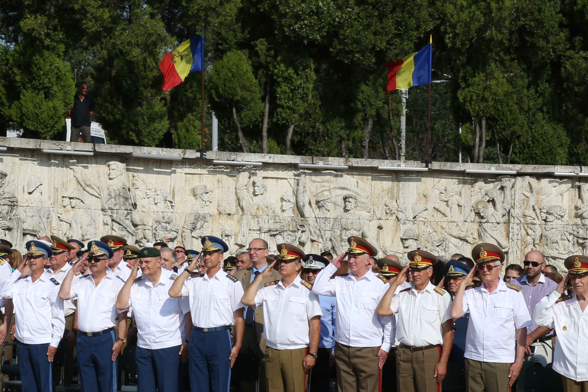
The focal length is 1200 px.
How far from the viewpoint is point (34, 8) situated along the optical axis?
1175 inches

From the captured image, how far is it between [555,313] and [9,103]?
2153cm

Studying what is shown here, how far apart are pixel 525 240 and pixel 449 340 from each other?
1974 cm

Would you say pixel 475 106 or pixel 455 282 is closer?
pixel 455 282

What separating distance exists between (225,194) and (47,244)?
12585 mm

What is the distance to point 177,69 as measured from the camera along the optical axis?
86.6 ft

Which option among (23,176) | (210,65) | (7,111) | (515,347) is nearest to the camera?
(515,347)

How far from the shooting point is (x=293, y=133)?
123 ft

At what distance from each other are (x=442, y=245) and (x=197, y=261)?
725 inches

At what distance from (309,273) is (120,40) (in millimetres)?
18831

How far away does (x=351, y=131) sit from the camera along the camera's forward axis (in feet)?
127

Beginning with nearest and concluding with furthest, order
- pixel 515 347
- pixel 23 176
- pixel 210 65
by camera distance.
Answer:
1. pixel 515 347
2. pixel 23 176
3. pixel 210 65

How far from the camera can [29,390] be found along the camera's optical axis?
12.3 metres

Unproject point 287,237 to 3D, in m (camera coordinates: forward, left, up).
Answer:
(28.92, 0.16, -1.01)

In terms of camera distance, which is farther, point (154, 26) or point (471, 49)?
point (471, 49)

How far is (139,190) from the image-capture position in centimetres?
2633

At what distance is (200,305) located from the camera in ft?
38.6

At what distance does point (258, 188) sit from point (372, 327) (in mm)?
16895

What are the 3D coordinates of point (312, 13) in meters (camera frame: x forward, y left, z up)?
(36.10, -0.55, 5.48)

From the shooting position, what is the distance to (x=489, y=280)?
11.0 metres

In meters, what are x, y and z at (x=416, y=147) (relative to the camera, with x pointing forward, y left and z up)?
(50.18, -5.01, 2.01)

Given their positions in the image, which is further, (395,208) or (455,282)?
(395,208)

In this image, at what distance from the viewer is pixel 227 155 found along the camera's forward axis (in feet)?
91.9
